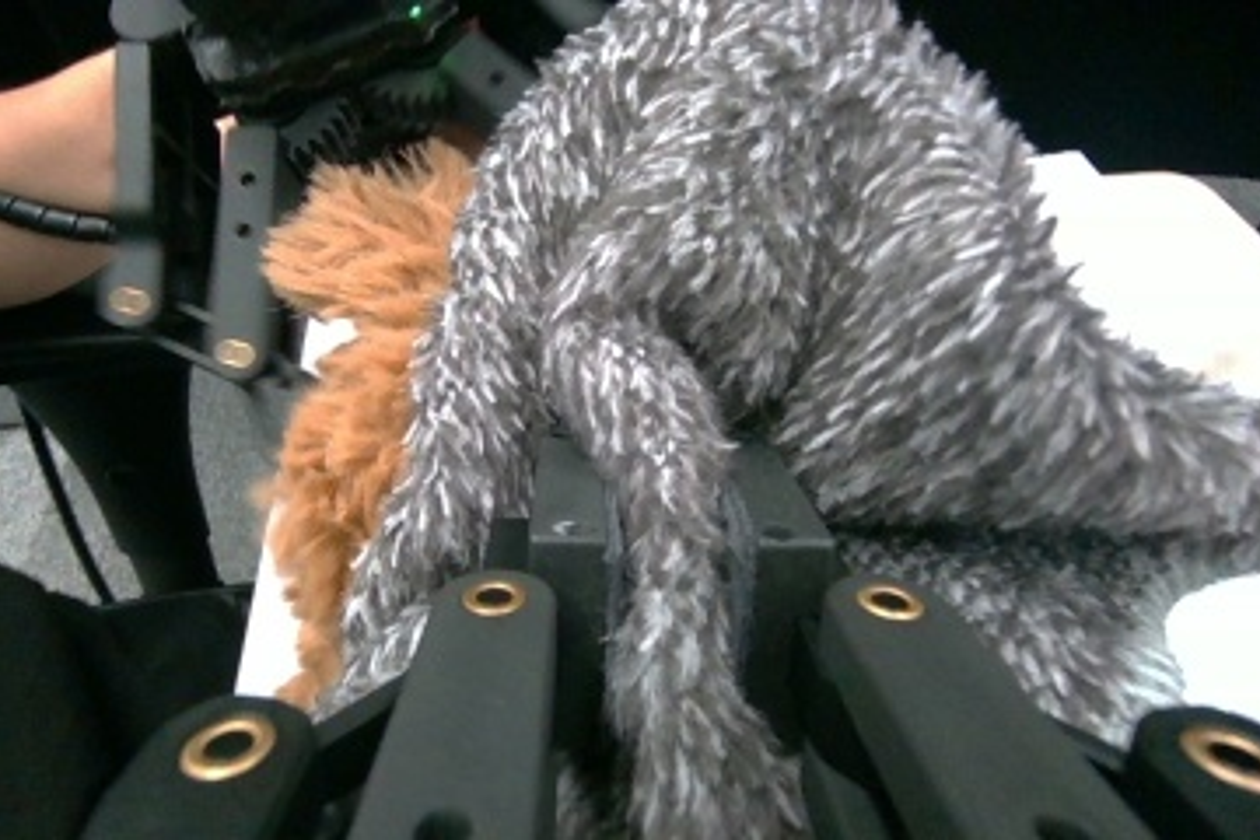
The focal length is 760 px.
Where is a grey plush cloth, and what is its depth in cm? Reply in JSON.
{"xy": [754, 243], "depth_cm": 8.6}
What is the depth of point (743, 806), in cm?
7.1
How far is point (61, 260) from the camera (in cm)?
33.4
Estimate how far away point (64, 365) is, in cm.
37.7
